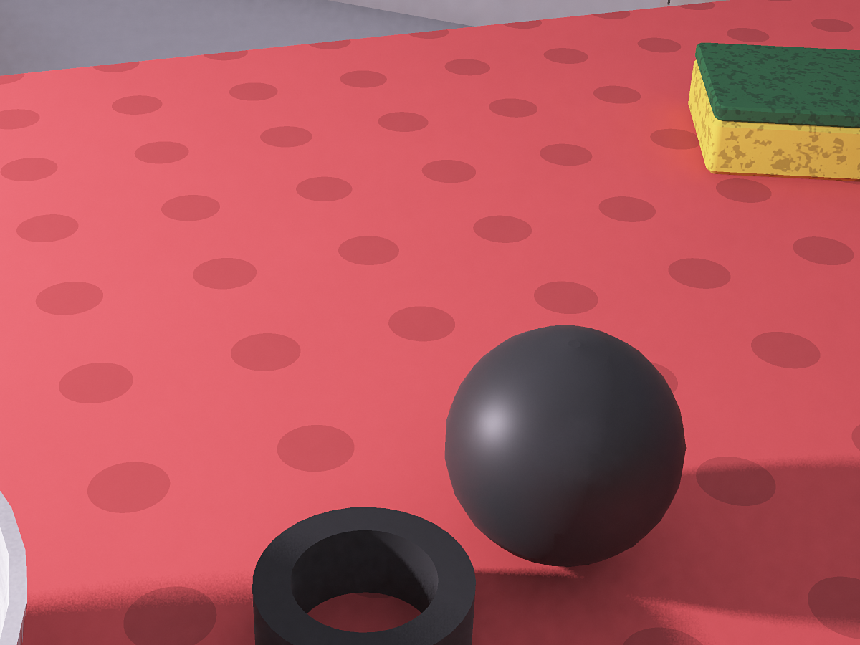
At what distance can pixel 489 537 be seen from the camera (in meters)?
0.306

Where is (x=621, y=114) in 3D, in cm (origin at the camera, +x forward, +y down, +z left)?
(56.0, -8.9, -8.2)

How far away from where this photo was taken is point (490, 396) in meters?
0.295

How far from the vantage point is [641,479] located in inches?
11.38

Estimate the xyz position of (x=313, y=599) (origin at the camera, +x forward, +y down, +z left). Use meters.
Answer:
(0.302, 0.064, 0.027)

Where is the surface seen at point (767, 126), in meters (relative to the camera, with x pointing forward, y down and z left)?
(0.499, -0.074, -0.128)

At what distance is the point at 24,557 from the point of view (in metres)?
0.239

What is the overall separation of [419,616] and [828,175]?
303mm

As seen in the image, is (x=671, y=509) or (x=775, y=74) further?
(x=775, y=74)

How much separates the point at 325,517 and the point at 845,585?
0.126 metres

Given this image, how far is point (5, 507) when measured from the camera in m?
0.250

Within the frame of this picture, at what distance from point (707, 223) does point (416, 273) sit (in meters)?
0.113

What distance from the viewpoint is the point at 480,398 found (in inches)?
11.70

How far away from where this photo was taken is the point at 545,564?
30.6 centimetres

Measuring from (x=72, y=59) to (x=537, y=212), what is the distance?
245.6 cm

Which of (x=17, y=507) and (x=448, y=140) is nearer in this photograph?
(x=17, y=507)

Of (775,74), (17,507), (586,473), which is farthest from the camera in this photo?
(775,74)

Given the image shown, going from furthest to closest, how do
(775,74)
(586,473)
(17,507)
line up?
(775,74)
(17,507)
(586,473)

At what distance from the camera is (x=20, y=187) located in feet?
1.587

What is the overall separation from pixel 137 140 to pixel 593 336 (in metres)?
0.278

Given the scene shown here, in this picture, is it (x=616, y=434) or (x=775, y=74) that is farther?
(x=775, y=74)

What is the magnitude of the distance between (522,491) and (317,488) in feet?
0.238

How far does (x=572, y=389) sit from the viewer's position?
0.945 ft
